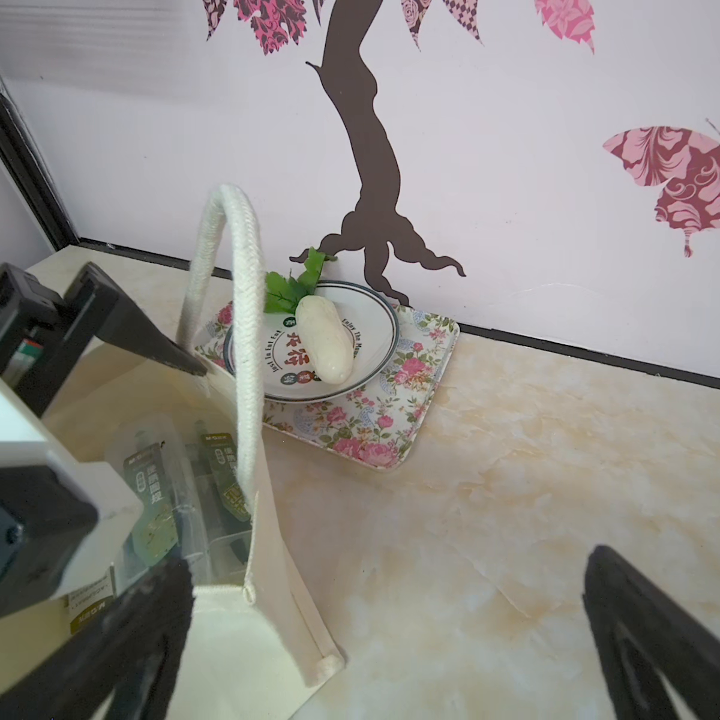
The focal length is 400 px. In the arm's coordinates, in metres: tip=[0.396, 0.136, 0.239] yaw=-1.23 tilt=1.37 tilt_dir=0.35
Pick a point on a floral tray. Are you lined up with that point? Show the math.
Floral tray: at (407, 398)
Spot straight below the gripper: below the image
Offset right in the image ≈ 0.012 m
Offset up in the image ≈ 0.262 m
Image right, in the arm's axes = (cos(yaw), sin(yaw)) = (cos(-1.23), sin(-1.23)) = (0.334, -0.942)
Image up, in the arm's axes = (-sin(yaw), cos(yaw)) = (0.942, 0.334)
Move = offset right · image right + offset up · image up = 0.012 · (0.334, -0.942) + 0.262 · (0.942, 0.334) = (0.251, 0.076) m
Target = tip + move = (0.396, 0.136) + (0.251, 0.076) = (0.647, 0.212) m
Length of the move = √(0.251² + 0.076²) = 0.262 m
Lined up (within 0.02 m)? 0.262 ≥ 0.02, so no
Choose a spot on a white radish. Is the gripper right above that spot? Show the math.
White radish: at (326, 339)
Spot straight below the gripper: below the image
Offset right in the image ≈ -0.073 m
Offset up in the image ≈ 0.296 m
Image right, in the arm's axes = (cos(yaw), sin(yaw)) = (cos(-1.23), sin(-1.23)) = (0.334, -0.942)
Image up, in the arm's axes = (-sin(yaw), cos(yaw)) = (0.942, 0.334)
Move = offset right · image right + offset up · image up = -0.073 · (0.334, -0.942) + 0.296 · (0.942, 0.334) = (0.254, 0.168) m
Target = tip + move = (0.396, 0.136) + (0.254, 0.168) = (0.650, 0.304) m
Length of the move = √(0.254² + 0.168²) = 0.305 m
Lined up (within 0.02 m)? 0.305 ≥ 0.02, so no
